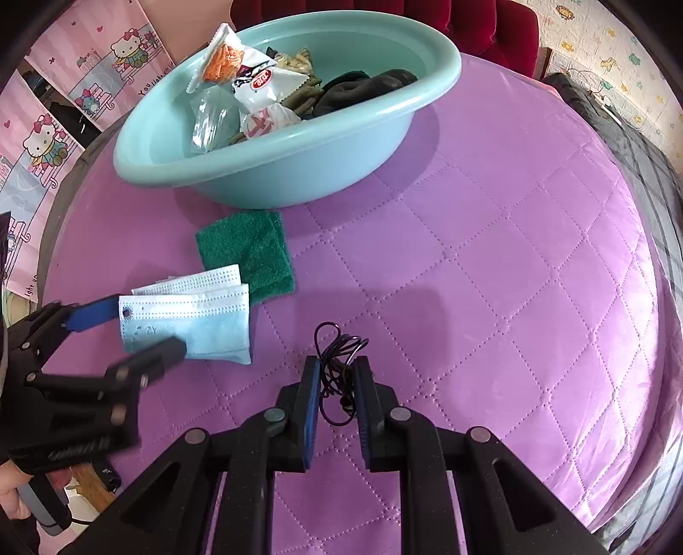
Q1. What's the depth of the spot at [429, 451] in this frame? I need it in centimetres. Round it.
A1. Close to 6 centimetres.

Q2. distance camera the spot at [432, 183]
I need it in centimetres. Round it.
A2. Around 18 centimetres.

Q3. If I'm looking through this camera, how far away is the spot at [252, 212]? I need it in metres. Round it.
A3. About 0.18 metres.

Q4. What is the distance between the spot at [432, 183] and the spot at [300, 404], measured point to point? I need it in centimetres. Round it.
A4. 17 centimetres

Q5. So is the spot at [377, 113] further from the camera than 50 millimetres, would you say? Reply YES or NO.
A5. YES

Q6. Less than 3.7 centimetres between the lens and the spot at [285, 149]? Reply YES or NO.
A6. NO

